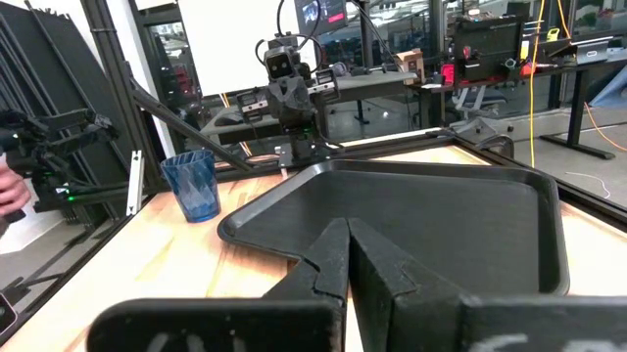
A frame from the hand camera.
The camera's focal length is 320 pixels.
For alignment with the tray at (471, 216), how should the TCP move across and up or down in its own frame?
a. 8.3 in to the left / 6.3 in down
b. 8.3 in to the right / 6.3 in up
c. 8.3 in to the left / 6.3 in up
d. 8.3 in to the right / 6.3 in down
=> d
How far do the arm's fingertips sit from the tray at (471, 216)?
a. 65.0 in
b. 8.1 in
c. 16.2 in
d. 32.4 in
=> c
